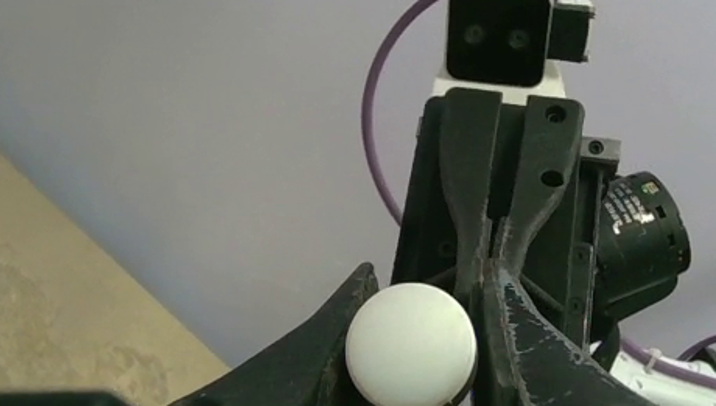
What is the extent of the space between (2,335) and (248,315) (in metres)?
0.27

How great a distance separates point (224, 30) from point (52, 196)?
0.879 ft

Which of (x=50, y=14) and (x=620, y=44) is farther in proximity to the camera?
(x=50, y=14)

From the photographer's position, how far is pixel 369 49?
0.72 meters

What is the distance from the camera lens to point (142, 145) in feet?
2.57

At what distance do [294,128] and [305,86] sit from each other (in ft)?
0.16

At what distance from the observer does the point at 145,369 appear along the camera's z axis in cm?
72.5

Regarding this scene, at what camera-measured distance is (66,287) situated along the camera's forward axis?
28.15 inches

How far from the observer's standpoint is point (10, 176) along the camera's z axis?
0.75 m

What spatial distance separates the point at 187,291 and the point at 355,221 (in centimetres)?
21.6

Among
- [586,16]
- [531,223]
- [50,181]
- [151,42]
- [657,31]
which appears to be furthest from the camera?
[50,181]

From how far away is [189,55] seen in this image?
745 millimetres

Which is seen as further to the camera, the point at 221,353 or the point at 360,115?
the point at 221,353

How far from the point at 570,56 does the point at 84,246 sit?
2.093 ft

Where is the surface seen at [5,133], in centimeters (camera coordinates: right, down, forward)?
(-37.4, -7.8, 78.9)

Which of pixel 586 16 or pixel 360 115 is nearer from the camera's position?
pixel 586 16

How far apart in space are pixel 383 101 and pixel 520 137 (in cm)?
50.5

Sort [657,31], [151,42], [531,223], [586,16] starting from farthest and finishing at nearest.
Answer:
[151,42] > [657,31] > [586,16] > [531,223]

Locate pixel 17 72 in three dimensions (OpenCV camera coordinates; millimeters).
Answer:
(-359, -142, 777)

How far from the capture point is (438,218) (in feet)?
0.78

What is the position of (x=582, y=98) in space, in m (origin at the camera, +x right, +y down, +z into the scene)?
(0.245, -0.113, 0.696)

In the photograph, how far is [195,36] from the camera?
73.8 centimetres

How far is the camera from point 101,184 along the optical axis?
0.81 metres
